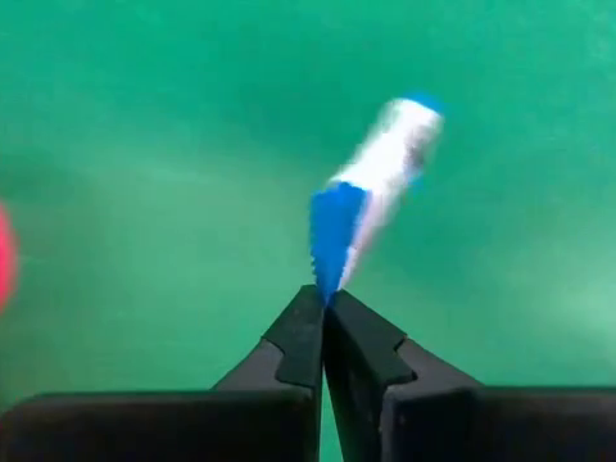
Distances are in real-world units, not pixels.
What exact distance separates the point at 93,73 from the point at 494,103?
21.7cm

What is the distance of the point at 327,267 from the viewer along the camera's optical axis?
9.8 centimetres

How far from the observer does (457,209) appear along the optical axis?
0.643 feet

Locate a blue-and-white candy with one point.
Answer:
(375,173)

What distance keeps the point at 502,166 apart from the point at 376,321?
0.449ft

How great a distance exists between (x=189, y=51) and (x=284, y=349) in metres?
0.200

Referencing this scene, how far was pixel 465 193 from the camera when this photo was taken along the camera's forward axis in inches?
7.65

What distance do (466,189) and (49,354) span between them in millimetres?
277

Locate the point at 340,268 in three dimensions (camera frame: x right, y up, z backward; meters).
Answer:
(0.008, -0.009, -0.098)

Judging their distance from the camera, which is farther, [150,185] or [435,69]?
[150,185]

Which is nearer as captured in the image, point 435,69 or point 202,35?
point 435,69

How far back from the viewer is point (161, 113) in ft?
0.750

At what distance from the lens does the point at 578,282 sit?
0.187 meters

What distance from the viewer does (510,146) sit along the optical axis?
0.616 feet

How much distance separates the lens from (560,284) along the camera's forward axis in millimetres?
188

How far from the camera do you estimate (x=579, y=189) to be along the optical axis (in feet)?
0.601

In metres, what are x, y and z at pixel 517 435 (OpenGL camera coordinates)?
(0.018, -0.018, -0.037)

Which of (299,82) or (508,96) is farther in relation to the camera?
(299,82)
